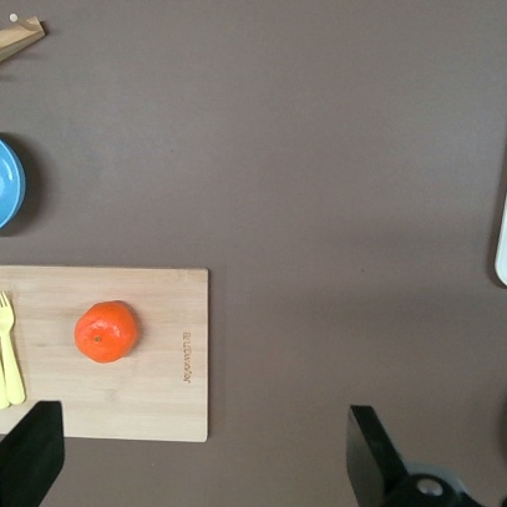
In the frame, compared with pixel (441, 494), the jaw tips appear higher.
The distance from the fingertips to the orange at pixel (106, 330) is 0.45 m.
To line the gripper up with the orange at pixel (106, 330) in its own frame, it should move 0.15 m to the left and 0.07 m down.
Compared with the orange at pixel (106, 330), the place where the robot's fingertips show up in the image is lower.
